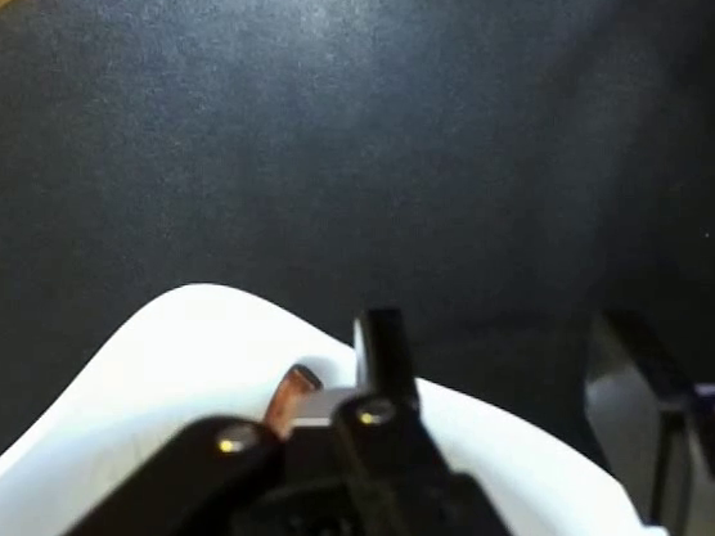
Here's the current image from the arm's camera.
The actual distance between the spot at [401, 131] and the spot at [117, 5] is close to 13 cm.
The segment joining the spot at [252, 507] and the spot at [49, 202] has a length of 33 cm.
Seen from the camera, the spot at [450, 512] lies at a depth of 10 cm.
